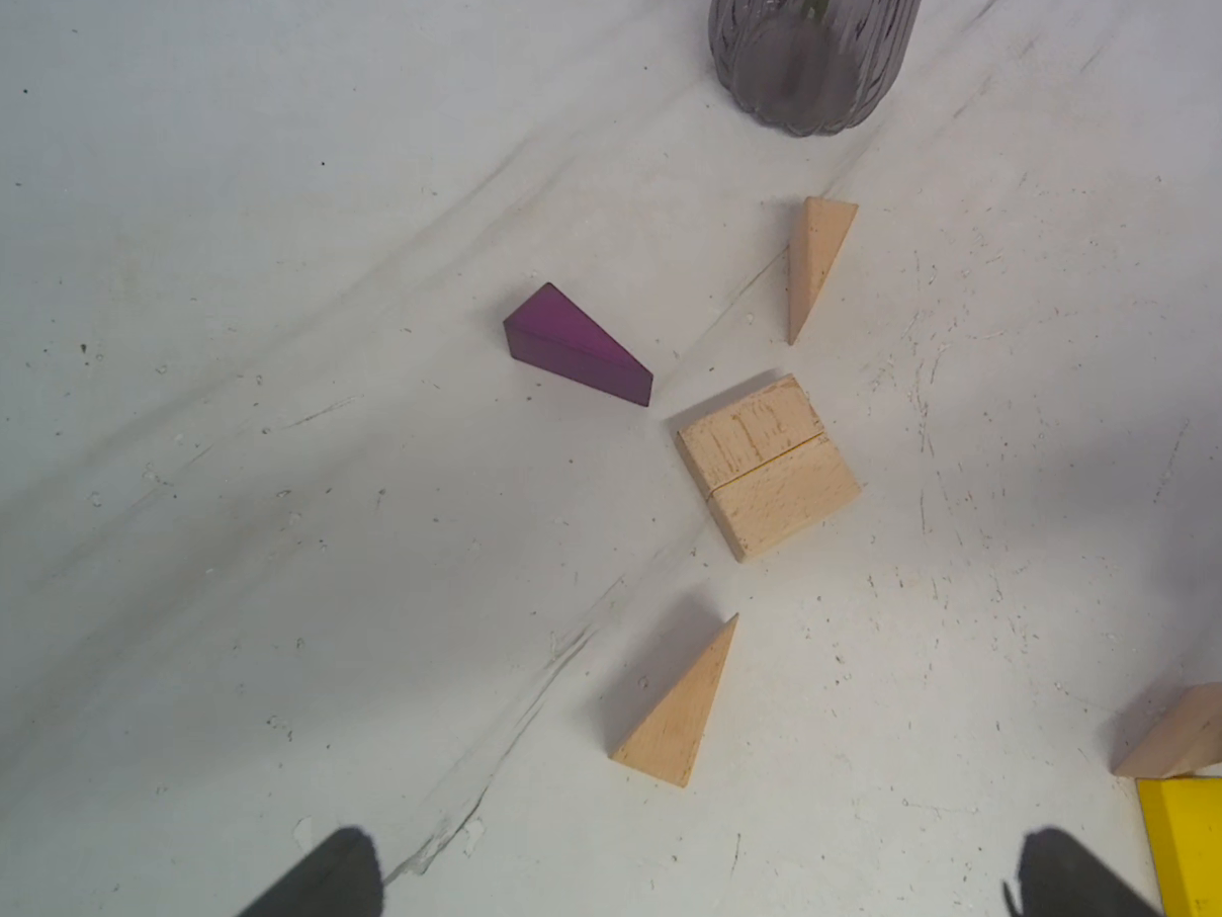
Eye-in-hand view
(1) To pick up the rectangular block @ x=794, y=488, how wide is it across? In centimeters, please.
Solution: 2.9
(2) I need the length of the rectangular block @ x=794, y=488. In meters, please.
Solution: 0.059
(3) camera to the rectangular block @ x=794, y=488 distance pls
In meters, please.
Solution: 0.282
